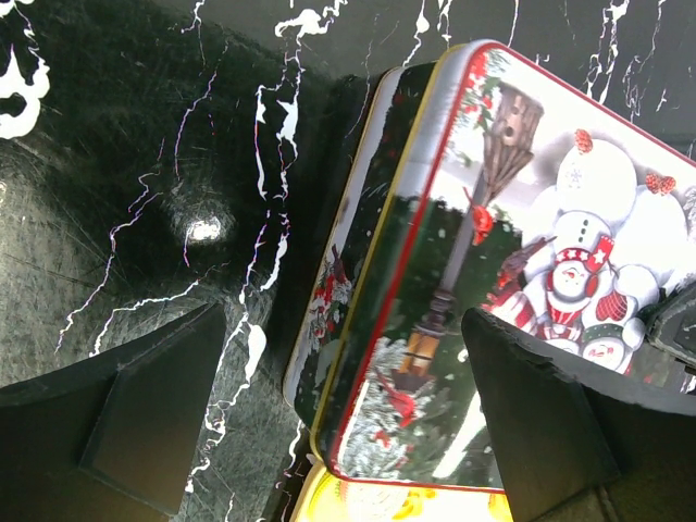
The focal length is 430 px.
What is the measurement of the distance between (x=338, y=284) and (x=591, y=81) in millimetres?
212

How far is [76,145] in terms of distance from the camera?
142 millimetres

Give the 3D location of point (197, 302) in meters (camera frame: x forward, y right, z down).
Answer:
(0.174, -0.063, 0.016)

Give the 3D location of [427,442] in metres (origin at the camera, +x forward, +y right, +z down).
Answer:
(0.169, 0.031, 0.071)

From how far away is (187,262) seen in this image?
16.9 centimetres

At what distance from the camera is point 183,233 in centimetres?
16.5

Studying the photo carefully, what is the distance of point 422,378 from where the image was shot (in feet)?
0.522

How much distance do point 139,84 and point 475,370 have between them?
15.1 cm

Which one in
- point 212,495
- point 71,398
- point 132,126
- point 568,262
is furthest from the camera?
point 212,495

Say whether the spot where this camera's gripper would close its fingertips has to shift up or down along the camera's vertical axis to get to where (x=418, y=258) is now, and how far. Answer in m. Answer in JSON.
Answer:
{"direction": "up", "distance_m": 0.022}

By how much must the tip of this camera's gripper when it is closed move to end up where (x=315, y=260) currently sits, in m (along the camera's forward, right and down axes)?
(0.047, -0.014, -0.021)

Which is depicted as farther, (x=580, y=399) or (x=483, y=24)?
(x=483, y=24)

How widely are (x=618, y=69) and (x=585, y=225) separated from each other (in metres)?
0.159

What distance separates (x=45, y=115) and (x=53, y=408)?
11.3 cm

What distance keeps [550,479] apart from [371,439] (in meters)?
0.081

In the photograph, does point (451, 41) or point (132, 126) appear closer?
point (132, 126)

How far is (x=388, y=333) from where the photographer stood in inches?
5.87

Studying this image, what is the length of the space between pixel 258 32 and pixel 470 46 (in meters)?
0.079

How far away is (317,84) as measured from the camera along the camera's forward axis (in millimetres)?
176

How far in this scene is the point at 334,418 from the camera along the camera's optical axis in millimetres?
154

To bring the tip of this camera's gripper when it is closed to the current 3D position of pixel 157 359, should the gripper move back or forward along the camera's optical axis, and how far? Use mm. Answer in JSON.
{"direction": "back", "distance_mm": 51}

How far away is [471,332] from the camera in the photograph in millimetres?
145

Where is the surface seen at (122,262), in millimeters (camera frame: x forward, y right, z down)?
(157, -85, -1)

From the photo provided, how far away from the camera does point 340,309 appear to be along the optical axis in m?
0.162

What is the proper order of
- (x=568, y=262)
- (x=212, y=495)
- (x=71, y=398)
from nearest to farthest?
1. (x=71, y=398)
2. (x=568, y=262)
3. (x=212, y=495)

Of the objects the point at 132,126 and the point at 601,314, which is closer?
the point at 132,126

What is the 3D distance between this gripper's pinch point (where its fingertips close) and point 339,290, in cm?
2.1
